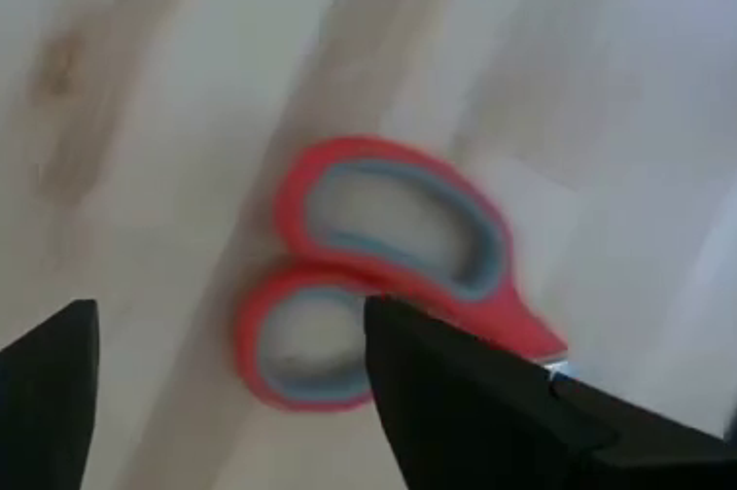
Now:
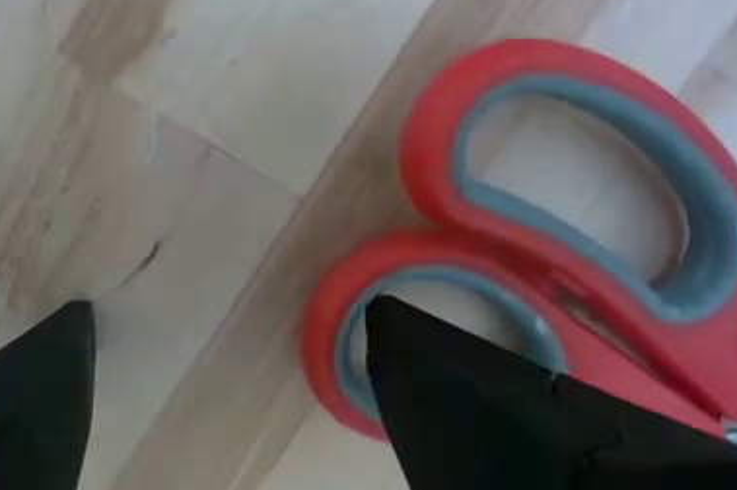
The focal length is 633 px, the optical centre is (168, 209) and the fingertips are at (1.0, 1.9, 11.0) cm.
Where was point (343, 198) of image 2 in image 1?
[247, 251]
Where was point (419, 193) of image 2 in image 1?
[293, 241]
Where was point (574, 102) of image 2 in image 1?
[376, 173]
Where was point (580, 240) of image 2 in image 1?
[405, 258]
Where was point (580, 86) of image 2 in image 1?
[381, 161]
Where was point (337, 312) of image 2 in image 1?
[255, 326]
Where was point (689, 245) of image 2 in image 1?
[473, 252]
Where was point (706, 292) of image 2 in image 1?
[488, 278]
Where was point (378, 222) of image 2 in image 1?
[274, 262]
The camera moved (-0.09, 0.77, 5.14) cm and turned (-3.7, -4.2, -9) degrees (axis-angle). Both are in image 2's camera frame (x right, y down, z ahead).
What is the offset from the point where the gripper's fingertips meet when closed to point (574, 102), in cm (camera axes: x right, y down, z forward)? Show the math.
Match in image 1: (376, 173)
Lens distortion: small
Corrected for the turn = (376, 173) rotated by (3.7, 4.2, 9) degrees = (436, 168)
Parallax in x = 436 − 574 = -138 px
Pixels from centre = 436 − 168 = 268 px
Depth = (focal length × move right − pixels from centre × move ahead) / parallax = (633 × (-0.09) − 268 × 5.14) / (-138) = (-56.97 − 1377.52) / (-138) = -1434.49 / (-138) = 10.4 cm
Right of the camera = (x − centre x) × depth / focal length = (574 − 168) × 10.4 / 633 = 6.7 cm
Down from the camera = (y − centre y) × depth / focal length = (102 − 209) × 10.4 / 633 = -1.8 cm
Offset = (right, down, depth) − fingertips = (6.7, -1.8, 10.4) − (1.0, 1.9, 11.0) = (5.7, -3.7, -0.6) cm
If I closed now, would that point be between the fingertips? no
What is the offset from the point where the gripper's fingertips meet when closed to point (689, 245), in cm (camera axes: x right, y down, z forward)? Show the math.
Match in image 1: (473, 252)
Lens distortion: small
Corrected for the turn = (473, 252) rotated by (3.7, 4.2, 9) degrees = (523, 265)
Parallax in x = 523 − 689 = -166 px
Pixels from centre = 523 − 168 = 355 px
Depth = (focal length × move right − pixels from centre × move ahead) / parallax = (633 × (-0.09) − 355 × 5.14) / (-166) = (-56.97 − 1824.7) / (-166) = -1881.67 / (-166) = 11.3 cm
Right of the camera = (x − centre x) × depth / focal length = (689 − 168) × 11.3 / 633 = 9.3 cm
Down from the camera = (y − centre y) × depth / focal length = (245 − 209) × 11.3 / 633 = 0.6 cm
Offset = (right, down, depth) − fingertips = (9.3, 0.6, 11.3) − (1.0, 1.9, 11.0) = (8.3, -1.3, 0.3) cm
If I closed now, would that point be between the fingertips? no
